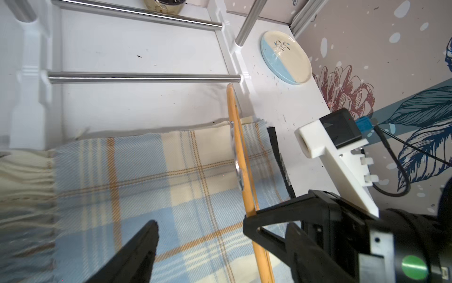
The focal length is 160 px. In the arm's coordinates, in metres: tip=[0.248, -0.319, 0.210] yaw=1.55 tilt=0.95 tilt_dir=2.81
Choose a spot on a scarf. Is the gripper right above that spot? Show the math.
Scarf: at (146, 171)
Going straight down, the gripper lands at: (179, 219)
Gap right in the image ≈ -0.056 m
Gap up in the image ≈ 0.063 m
Image right, in the arm's axes = (cos(yaw), sin(yaw)) = (cos(1.55), sin(1.55)) = (0.021, 1.000)
Image up, in the arm's axes = (-sin(yaw), cos(yaw)) = (-1.000, 0.021)
Move = gap right × image right + gap up × image up = -0.056 × (0.021, 1.000) + 0.063 × (-1.000, 0.021) = (-0.064, -0.055) m
Goal = tip + move = (0.248, -0.319) + (-0.064, -0.055) = (0.184, -0.374) m
Distance to move = √((-0.064)² + (-0.055)²) = 0.084 m
Lined up (within 0.02 m)? 0.084 ≥ 0.02, so no
